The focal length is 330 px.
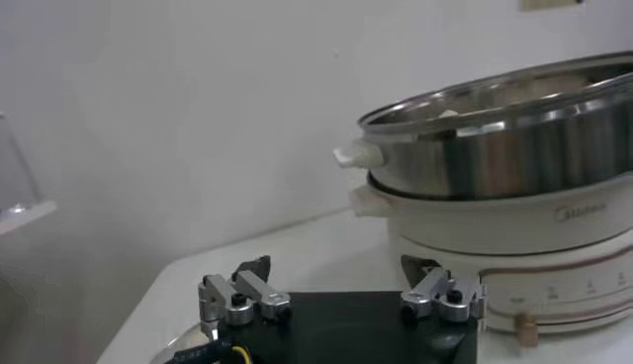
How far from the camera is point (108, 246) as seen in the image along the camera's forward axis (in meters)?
0.699

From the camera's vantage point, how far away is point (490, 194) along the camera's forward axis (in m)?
0.256

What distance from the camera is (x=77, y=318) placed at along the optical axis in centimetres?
73.7

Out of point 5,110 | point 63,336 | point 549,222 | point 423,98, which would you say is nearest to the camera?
point 549,222

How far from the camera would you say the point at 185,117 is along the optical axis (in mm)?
646

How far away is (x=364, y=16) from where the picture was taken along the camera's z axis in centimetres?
63.5

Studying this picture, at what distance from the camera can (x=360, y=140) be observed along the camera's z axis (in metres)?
0.371

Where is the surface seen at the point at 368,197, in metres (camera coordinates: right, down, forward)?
(0.056, 0.014, 0.375)

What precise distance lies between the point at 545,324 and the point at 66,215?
2.701 feet

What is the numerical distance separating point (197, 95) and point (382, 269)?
1.564 ft

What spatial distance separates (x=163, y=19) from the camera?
595 millimetres

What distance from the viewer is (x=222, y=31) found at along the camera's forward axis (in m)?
0.613

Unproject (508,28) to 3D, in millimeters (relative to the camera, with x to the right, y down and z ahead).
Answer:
(395, -327, 672)

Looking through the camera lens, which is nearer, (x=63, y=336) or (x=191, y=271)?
(x=191, y=271)

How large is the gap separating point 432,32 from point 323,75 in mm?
239

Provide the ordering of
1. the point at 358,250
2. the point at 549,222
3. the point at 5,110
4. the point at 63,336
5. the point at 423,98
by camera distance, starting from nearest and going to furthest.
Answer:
1. the point at 549,222
2. the point at 423,98
3. the point at 358,250
4. the point at 5,110
5. the point at 63,336

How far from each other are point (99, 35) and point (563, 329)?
795mm

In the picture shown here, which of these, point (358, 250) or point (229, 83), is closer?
point (358, 250)

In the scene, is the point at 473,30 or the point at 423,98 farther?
the point at 473,30

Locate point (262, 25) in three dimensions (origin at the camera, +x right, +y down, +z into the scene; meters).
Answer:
(-0.109, -0.305, 0.619)

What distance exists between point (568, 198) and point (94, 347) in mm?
967

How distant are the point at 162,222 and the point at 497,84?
67.5cm

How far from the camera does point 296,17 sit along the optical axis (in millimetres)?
622
